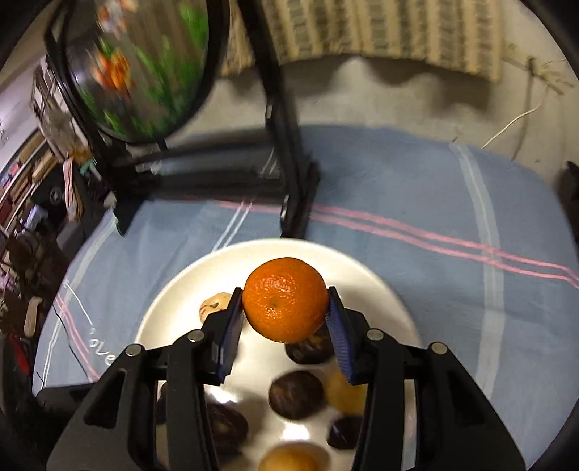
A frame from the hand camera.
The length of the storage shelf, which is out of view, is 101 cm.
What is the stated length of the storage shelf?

101 cm.

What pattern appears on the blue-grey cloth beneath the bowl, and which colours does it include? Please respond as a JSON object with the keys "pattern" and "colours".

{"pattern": "stripes", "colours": ["pink", "white"]}

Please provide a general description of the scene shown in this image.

A black two-fingered gripper holds a round orange object above a white bowl containing several dark and yellowish round items. The bowl rests on a surface covered with a blue-grey striped cloth. Behind it stands a mirror or similar panel in a black frame, with a blurred, pale background beyond.

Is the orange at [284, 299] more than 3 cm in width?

yep

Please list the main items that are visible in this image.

The visible items include a black gripper, a round orange object, a white bowl of dark and yellowish round items, a striped blue-grey cloth, and a black-framed mirror or panel.

